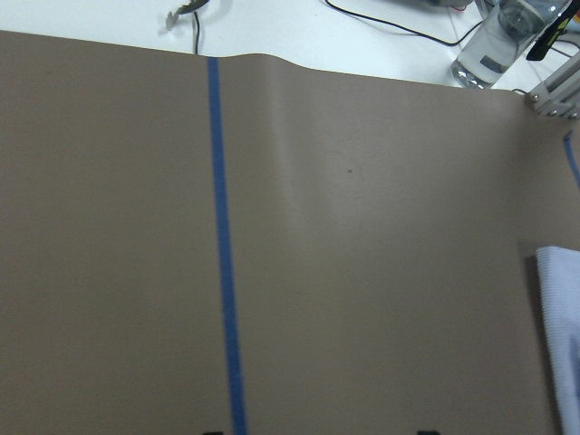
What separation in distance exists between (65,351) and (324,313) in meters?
0.189

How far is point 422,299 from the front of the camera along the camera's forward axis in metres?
0.353

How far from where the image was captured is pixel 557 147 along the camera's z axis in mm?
451

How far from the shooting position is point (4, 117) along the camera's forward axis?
35.4cm

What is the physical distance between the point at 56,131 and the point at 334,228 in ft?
0.824

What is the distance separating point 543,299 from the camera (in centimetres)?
37.3

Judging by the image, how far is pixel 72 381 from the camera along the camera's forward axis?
0.934ft

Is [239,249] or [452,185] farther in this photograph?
[452,185]

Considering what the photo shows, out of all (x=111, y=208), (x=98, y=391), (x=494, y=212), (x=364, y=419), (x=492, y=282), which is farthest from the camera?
(x=494, y=212)

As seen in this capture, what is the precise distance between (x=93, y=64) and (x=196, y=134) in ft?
0.390

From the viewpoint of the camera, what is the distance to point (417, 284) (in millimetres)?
358

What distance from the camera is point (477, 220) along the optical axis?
0.395 metres

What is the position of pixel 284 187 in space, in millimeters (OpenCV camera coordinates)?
(-6, -29, 374)

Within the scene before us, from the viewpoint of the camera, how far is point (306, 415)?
0.300 metres

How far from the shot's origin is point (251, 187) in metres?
0.368

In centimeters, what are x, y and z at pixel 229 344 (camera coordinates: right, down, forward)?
(-4.5, 9.2, 31.1)

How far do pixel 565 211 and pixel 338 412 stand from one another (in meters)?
0.302

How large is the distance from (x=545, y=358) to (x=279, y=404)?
0.226m

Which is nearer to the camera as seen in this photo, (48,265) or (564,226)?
(48,265)

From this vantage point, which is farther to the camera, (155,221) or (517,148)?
(517,148)

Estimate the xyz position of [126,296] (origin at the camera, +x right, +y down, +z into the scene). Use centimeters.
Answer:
(-12.2, 5.7, 31.3)

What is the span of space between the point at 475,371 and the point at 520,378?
4.0cm

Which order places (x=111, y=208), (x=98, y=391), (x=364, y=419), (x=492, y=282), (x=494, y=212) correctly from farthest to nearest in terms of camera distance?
1. (x=494, y=212)
2. (x=492, y=282)
3. (x=111, y=208)
4. (x=364, y=419)
5. (x=98, y=391)
